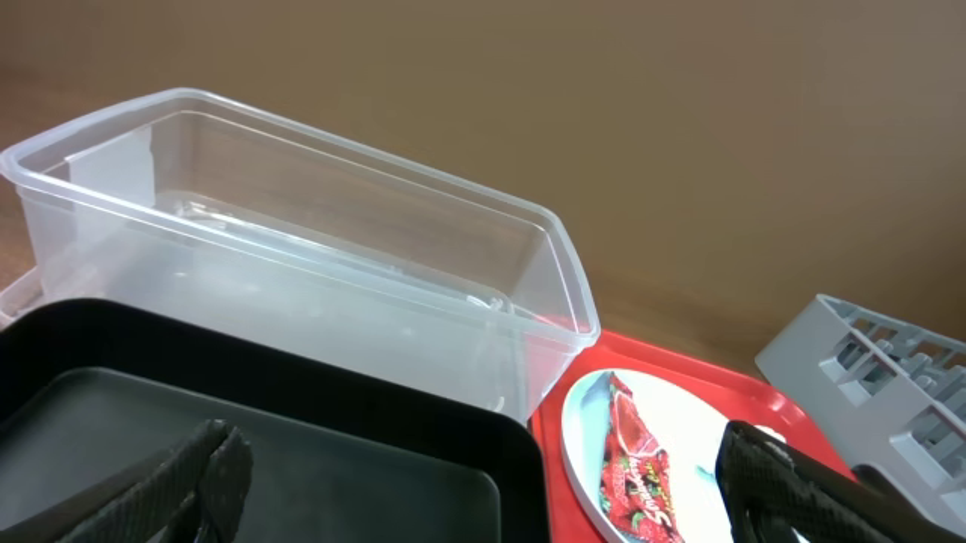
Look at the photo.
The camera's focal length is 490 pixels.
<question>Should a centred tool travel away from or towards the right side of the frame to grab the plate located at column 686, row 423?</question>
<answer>Towards.</answer>
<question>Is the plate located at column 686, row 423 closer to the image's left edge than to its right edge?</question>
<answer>No.</answer>
